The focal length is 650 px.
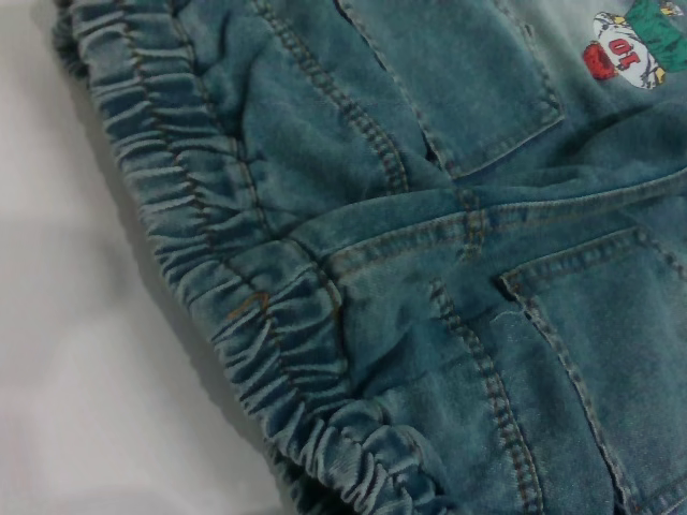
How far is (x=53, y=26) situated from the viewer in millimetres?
271

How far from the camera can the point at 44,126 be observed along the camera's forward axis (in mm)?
262

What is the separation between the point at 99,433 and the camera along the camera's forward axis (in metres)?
0.236

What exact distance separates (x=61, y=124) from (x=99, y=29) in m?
0.041

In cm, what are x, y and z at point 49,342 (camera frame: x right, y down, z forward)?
(-10.4, 3.0, 24.0)

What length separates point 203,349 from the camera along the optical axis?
26.3 cm

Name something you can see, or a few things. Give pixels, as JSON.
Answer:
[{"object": "waist", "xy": [216, 269]}]

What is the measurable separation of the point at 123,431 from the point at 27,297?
6.0 cm

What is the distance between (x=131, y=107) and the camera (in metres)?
0.262

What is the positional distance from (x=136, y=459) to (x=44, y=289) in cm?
7.2

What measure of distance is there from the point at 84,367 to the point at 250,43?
15.6 centimetres

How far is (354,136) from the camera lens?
29.2 centimetres

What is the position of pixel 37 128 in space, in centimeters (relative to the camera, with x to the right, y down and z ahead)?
(-11.8, -5.3, 26.0)

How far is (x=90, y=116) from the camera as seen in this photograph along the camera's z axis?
0.273 meters

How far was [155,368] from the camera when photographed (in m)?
0.252
